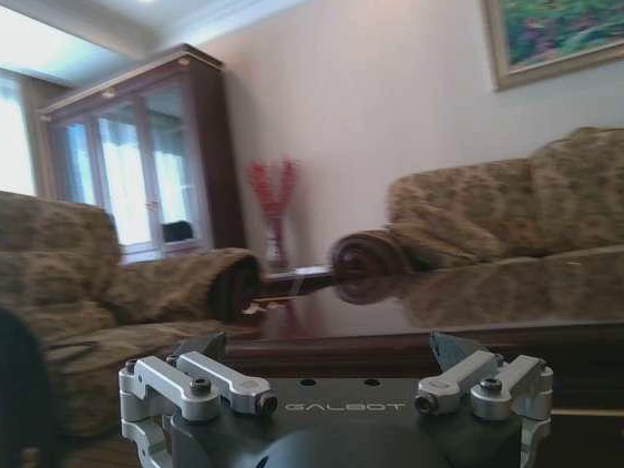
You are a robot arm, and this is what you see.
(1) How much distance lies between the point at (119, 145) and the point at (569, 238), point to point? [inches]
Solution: About 115.3 in apart.
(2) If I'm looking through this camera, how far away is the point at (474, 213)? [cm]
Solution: 217.2 cm, roughly.
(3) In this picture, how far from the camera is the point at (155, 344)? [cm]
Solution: The camera is 112.1 cm from the point at (155, 344).
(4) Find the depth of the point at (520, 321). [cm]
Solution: Somewhere near 51.4 cm.
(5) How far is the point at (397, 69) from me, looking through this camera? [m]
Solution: Close to 2.647 m.
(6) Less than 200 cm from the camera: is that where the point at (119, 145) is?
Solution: nope
